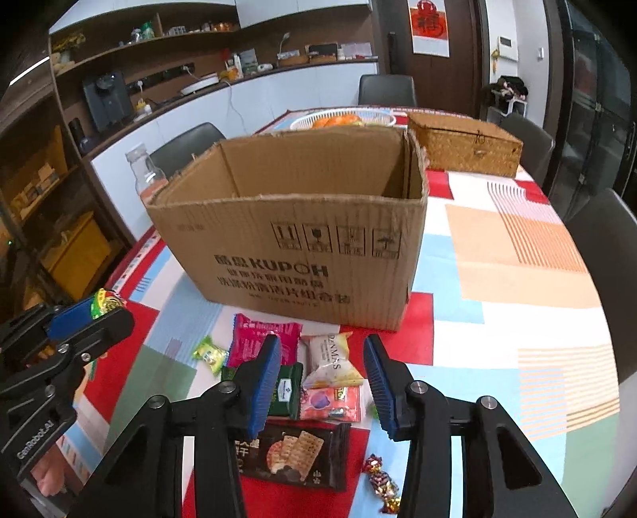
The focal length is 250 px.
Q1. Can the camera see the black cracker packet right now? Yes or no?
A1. Yes

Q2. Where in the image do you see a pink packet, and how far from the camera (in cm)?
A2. [249, 337], 22.3 cm

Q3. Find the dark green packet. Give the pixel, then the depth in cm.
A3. [287, 392], 18.8 cm

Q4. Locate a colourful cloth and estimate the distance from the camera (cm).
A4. [517, 279], 24.6 cm

